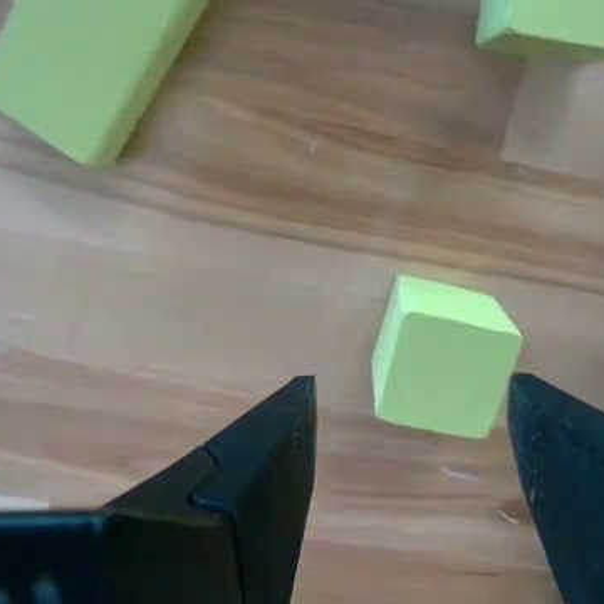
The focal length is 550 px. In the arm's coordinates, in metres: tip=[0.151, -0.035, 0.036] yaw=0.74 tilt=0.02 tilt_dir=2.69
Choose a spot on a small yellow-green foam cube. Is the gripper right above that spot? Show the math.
Small yellow-green foam cube: pixel (443, 356)
Where the gripper would land: (411, 349)
Gap right in the image ~ 0.007 m
Gap up in the image ~ -0.003 m
Image right, in the arm's axes = (cos(yaw), sin(yaw)) = (cos(0.74), sin(0.74)) = (0.738, 0.674)
Image up, in the arm's axes = (-sin(yaw), cos(yaw)) = (-0.674, 0.738)
Move = gap right * image right + gap up * image up = 0.007 * (0.738, 0.674) + (-0.003) * (-0.674, 0.738) = (0.007, 0.003) m
Goal = tip + move = (0.151, -0.035) + (0.007, 0.003) = (0.158, -0.032) m
Length of the move = sqrt(0.007**2 + 0.003**2) = 0.008 m
Lined up (within 0.02 m)? 0.008 < 0.02, so yes
